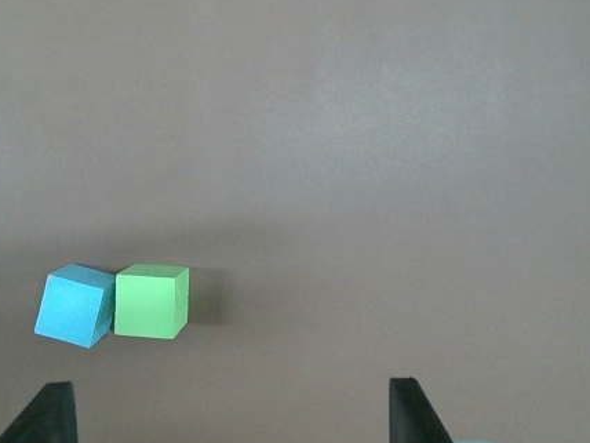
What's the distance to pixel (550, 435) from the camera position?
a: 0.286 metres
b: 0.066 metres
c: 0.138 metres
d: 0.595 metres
d
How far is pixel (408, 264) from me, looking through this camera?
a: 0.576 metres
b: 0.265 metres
a
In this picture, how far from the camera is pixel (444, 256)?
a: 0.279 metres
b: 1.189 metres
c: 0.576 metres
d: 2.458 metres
c
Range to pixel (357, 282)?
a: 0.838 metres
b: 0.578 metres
b
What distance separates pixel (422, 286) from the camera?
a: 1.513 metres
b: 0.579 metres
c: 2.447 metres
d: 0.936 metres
b
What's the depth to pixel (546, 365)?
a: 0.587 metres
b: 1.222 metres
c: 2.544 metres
a
